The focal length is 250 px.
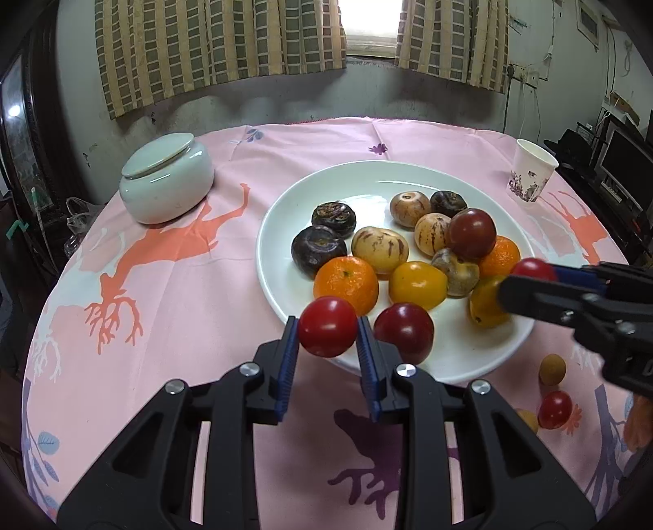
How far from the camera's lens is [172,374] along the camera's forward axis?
0.149m

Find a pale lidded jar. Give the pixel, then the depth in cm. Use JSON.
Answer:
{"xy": [167, 184], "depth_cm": 23.8}

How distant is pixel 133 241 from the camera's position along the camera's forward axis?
249 mm

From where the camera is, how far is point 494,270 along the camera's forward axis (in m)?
0.167

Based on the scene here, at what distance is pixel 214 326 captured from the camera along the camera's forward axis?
178mm

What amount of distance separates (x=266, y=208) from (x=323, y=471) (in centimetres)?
25.0

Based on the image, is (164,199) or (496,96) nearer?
(164,199)

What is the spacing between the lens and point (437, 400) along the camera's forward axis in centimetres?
6.1

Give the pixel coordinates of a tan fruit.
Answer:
(552,369)

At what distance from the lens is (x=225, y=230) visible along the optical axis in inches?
9.79

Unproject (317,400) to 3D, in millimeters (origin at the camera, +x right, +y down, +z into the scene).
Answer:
(-6, 92, 143)

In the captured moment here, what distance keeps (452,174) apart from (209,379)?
37.7 cm

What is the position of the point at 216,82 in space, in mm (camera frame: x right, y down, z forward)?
(-343, -553, 588)

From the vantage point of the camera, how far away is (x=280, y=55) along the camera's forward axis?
51.9 centimetres

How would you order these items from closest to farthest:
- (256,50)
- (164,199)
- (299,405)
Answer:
(299,405) → (164,199) → (256,50)

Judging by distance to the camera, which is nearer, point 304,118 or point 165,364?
point 165,364

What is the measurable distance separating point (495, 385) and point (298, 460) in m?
0.147

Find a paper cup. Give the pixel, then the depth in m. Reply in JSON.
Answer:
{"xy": [531, 175], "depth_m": 0.242}

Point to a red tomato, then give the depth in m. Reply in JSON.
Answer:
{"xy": [327, 332], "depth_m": 0.106}

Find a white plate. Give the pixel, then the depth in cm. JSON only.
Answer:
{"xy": [367, 179], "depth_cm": 27.9}

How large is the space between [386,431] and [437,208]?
0.215 metres

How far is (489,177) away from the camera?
0.317 metres
